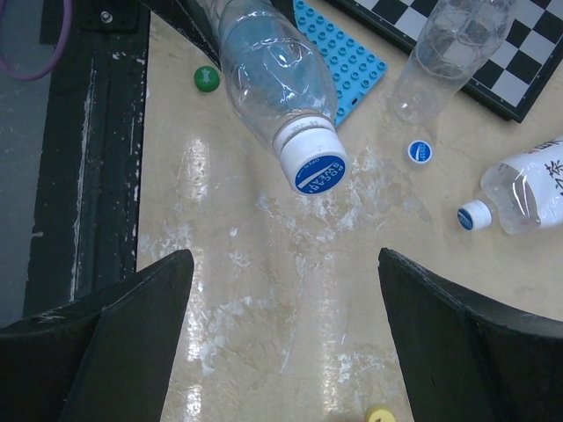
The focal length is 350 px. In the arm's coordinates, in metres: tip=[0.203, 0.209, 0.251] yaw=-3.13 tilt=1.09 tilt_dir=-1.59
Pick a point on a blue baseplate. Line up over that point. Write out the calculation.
Blue baseplate: pixel (356, 69)
Going straight down, the gripper lands at: (277, 277)
Error right in the image ~ 0.093 m
Error up in the image ~ 0.244 m
Image right, in the arm's axes = (cos(yaw), sin(yaw)) = (cos(-3.13), sin(-3.13)) = (-1.000, -0.012)
Image up, in the arm's axes = (-sin(yaw), cos(yaw)) = (0.012, -1.000)
Move = error right * image right + error up * image up = 0.093 * (-1.000, -0.012) + 0.244 * (0.012, -1.000) = (-0.090, -0.245) m
Goal = tip + move = (0.203, 0.209) + (-0.090, -0.245) = (0.113, -0.036) m
Length of the move = sqrt((-0.090)**2 + (-0.245)**2) = 0.261 m
Already lined up (within 0.02 m)? 0.261 >= 0.02, so no
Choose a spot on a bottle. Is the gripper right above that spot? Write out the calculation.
Bottle: pixel (521, 195)
Going straight down, the gripper lands at: (277, 277)
Error right in the image ~ 0.247 m
Error up in the image ~ 0.080 m
Image right, in the arm's axes = (cos(yaw), sin(yaw)) = (cos(-3.13), sin(-3.13)) = (-1.000, -0.012)
Image up, in the arm's axes = (-sin(yaw), cos(yaw)) = (0.012, -1.000)
Move = error right * image right + error up * image up = 0.247 * (-1.000, -0.012) + 0.080 * (0.012, -1.000) = (-0.246, -0.083) m
Goal = tip + move = (0.203, 0.209) + (-0.246, -0.083) = (-0.043, 0.126) m
Length of the move = sqrt((-0.246)**2 + (-0.083)**2) = 0.260 m
Lined up (within 0.02 m)? 0.260 >= 0.02, so no
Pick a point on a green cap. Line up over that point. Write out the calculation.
Green cap: pixel (206, 76)
Going straight down, the gripper lands at: (277, 277)
Error right in the image ~ -0.086 m
Error up in the image ~ 0.234 m
Image right, in the arm's axes = (cos(yaw), sin(yaw)) = (cos(-3.13), sin(-3.13)) = (-1.000, -0.012)
Image up, in the arm's axes = (-sin(yaw), cos(yaw)) = (0.012, -1.000)
Move = error right * image right + error up * image up = -0.086 * (-1.000, -0.012) + 0.234 * (0.012, -1.000) = (0.089, -0.233) m
Goal = tip + move = (0.203, 0.209) + (0.089, -0.233) = (0.292, -0.024) m
Length of the move = sqrt(0.089**2 + (-0.233)**2) = 0.249 m
Already lined up (within 0.02 m)? 0.249 >= 0.02, so no
